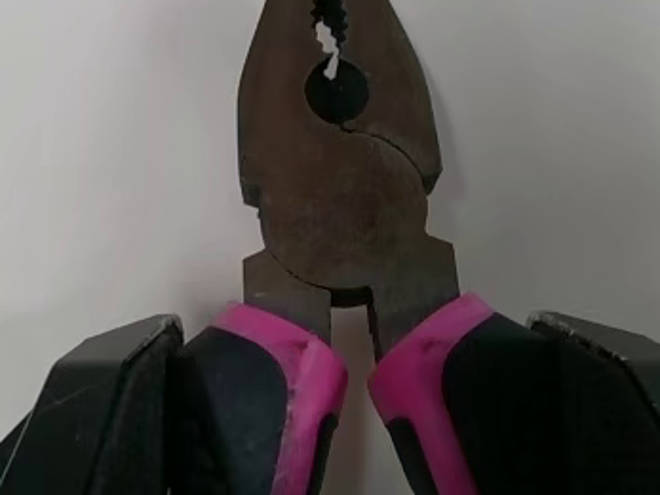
Depth reading at the pink-handled pliers located at (335, 189)? Use inches. Return JSON.
Answer:
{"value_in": 3.9}
How far away from the viewer does the surface at (86, 94) sit? Use inches. Return JSON.
Answer:
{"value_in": 4.6}
Estimate depth: the surface at (291, 330). Use inches. Return JSON.
Answer:
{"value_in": 3.5}
So how far away from us is the surface at (67, 208) in this picture? Use inches. Return JSON.
Answer:
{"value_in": 4.4}
Find the distance between the surface at (449, 206) and the camera. Use inches. Return JSON.
Answer:
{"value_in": 4.5}
